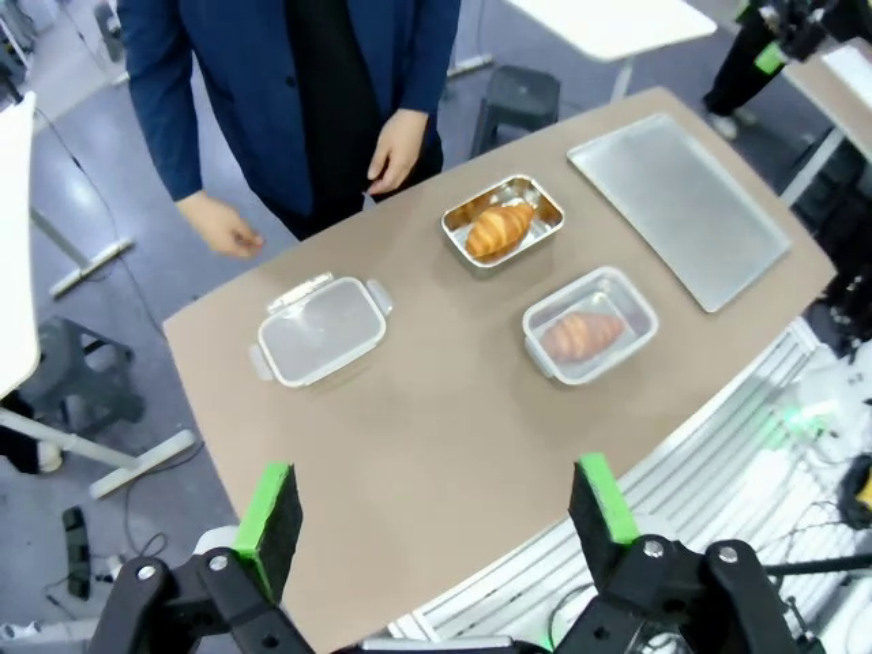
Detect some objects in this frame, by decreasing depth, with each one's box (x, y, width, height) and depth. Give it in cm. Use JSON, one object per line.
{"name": "gray plastic stool", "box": [470, 65, 90, 93], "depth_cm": 161.5}
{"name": "black power strip", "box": [63, 507, 28, 94], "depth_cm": 139.2}
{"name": "gray plastic stool", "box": [20, 317, 124, 120], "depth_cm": 127.5}
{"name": "white table", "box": [507, 0, 210, 101], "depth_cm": 109.7}
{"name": "metal tray", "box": [568, 114, 222, 198], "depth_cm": 82.1}
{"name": "metal food container", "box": [441, 174, 123, 103], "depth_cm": 80.6}
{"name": "croissant", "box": [466, 203, 68, 56], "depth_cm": 77.5}
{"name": "metal food container", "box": [522, 267, 137, 119], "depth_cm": 75.8}
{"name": "clear plastic lid", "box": [259, 278, 132, 109], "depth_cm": 74.7}
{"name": "croissant", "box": [541, 312, 84, 50], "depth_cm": 73.6}

